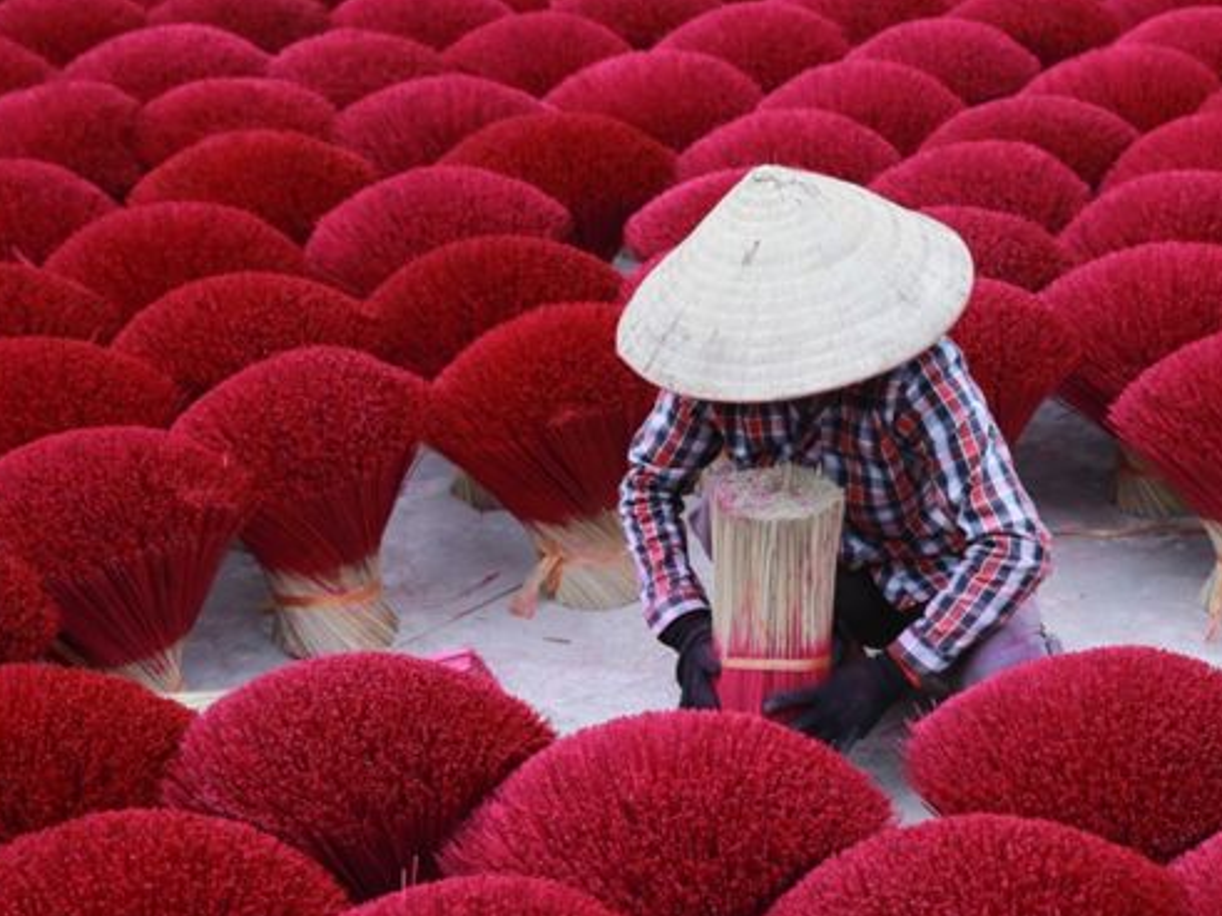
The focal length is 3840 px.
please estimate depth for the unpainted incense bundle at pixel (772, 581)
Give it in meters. 4.62
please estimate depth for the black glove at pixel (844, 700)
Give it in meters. 4.73
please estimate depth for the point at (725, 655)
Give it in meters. 4.72
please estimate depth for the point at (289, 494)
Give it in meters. 5.13
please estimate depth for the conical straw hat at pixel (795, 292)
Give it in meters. 4.64
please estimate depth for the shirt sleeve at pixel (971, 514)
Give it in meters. 4.82
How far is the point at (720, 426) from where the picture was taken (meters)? 4.90
